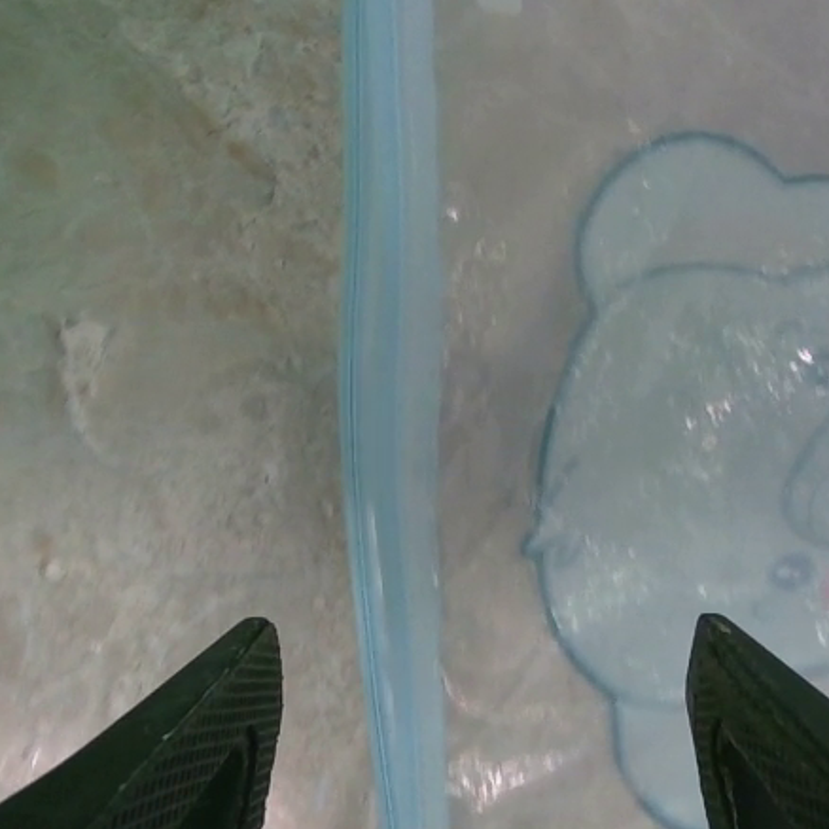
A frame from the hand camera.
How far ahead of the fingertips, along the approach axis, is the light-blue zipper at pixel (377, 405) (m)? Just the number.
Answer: 0.065
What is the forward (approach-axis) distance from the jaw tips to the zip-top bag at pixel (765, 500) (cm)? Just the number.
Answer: 7.8
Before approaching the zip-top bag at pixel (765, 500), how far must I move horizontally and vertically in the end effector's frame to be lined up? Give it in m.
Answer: 0.068 right; 0.029 down
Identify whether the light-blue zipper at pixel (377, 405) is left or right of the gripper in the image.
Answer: left
